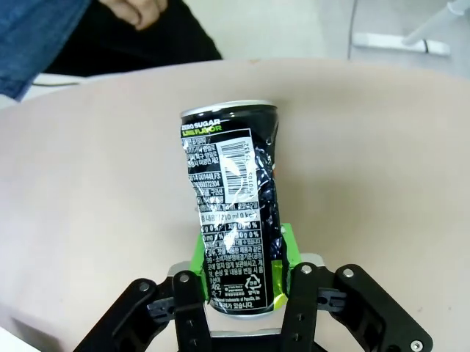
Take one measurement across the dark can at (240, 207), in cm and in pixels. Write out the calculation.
Real size ≈ 3.7 cm
Edges: (199, 210), (277, 206)
Apparent size = √((277 − 199)² + (210 − 206)²) = 78 px
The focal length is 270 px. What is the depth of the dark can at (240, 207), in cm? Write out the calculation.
Depth = focal length × real size ÷ apparent size = 270 × 3.7 ÷ 78 = 12.8 cm
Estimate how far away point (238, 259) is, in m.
0.13
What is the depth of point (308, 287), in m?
0.09
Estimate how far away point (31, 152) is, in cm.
19.9
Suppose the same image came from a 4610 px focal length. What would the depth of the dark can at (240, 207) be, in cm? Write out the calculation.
Depth = focal length × real size ÷ apparent size = 4610 × 3.7 ÷ 78 = 218.7 cm
